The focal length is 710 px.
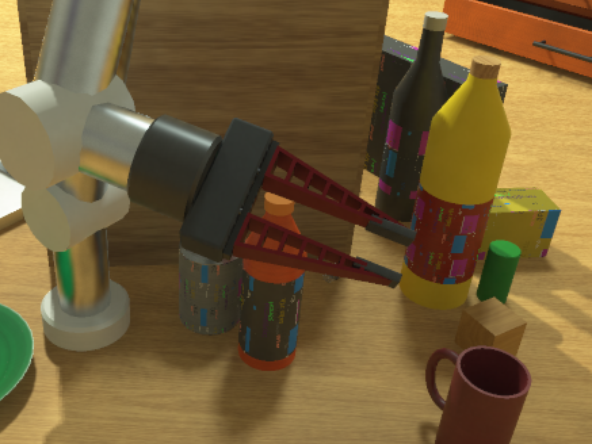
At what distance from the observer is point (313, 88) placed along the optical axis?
83.3cm

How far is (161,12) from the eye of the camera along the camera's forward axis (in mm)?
752

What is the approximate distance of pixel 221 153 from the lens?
0.521 metres

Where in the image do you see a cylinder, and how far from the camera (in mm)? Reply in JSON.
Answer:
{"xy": [499, 271], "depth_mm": 898}

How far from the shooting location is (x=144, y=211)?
0.886 meters

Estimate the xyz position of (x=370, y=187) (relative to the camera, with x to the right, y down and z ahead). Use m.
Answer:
(0.119, -0.056, 1.156)

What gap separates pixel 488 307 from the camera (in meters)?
0.842

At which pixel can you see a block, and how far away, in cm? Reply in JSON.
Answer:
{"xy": [491, 326], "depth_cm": 81.4}

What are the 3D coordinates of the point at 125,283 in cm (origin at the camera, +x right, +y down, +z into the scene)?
(-21.8, 7.9, 89.6)

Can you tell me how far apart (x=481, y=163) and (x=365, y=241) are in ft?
0.872

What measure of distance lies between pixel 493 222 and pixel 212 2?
1.577 ft

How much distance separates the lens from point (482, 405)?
2.143 ft

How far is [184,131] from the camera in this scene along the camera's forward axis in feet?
1.670

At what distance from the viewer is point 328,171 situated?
2.952 ft

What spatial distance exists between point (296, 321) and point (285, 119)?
0.795ft
